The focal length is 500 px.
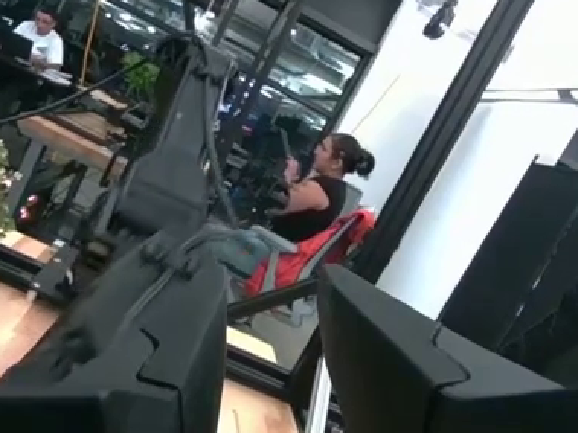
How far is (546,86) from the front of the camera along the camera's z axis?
3.602m

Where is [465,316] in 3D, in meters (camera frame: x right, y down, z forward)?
(0.998, 0.569, 2.968)

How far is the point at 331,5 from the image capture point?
456.1cm

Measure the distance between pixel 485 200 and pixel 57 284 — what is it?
3.514m

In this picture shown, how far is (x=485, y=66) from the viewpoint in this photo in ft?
2.311

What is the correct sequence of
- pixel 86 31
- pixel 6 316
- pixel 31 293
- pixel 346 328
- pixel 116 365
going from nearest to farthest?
pixel 116 365, pixel 346 328, pixel 6 316, pixel 31 293, pixel 86 31

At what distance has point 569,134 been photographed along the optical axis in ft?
11.587

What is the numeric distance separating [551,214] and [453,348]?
2.935 meters

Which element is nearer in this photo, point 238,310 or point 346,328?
point 346,328

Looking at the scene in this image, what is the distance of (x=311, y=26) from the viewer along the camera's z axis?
4551 millimetres

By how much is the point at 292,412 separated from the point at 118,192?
0.524 metres

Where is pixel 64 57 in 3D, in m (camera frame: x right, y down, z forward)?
(-1.909, -1.360, 3.979)

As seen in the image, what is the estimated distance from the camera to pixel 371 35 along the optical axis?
182.22 inches

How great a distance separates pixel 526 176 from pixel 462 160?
3.295ft

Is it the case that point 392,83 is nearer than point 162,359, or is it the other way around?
point 162,359

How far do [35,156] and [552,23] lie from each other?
11.248ft

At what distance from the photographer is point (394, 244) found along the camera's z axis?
733 mm

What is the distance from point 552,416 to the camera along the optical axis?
4.4 centimetres

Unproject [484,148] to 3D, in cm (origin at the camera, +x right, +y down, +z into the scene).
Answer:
(145.4, -51.5, 390.0)

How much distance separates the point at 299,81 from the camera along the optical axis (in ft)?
15.143

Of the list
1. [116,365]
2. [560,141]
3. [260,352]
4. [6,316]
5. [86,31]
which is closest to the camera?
[116,365]

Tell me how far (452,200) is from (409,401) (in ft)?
13.306

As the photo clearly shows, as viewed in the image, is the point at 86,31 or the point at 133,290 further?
the point at 86,31
